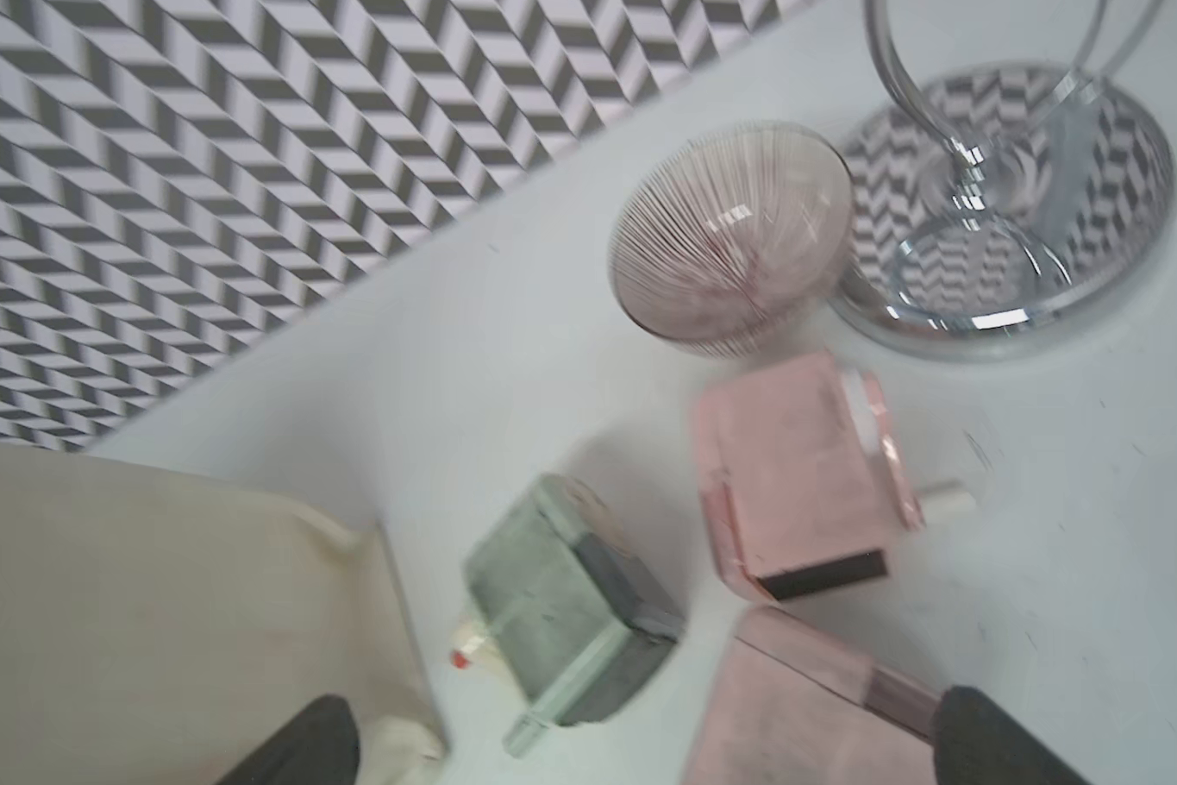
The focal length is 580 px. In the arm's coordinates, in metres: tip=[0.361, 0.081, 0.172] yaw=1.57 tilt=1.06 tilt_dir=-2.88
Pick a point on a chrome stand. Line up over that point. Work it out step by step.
Chrome stand: at (996, 285)
Where the gripper would land: (731, 733)
Error right in the picture ~ 0.124 m
Error up in the picture ~ 0.156 m
Picture right, in the arm's axes = (cos(yaw), sin(yaw)) = (cos(1.57), sin(1.57)) = (0.001, 1.000)
Picture up, in the arm's axes = (-sin(yaw), cos(yaw)) = (-1.000, 0.001)
Move = error right * picture right + error up * picture up = 0.124 * (0.001, 1.000) + 0.156 * (-1.000, 0.001) = (-0.156, 0.124) m
Target = tip + move = (0.361, 0.081) + (-0.156, 0.124) = (0.205, 0.205) m
Distance to move = sqrt((-0.156)**2 + 0.124**2) = 0.199 m
Lined up already (within 0.02 m)? 0.199 >= 0.02, so no
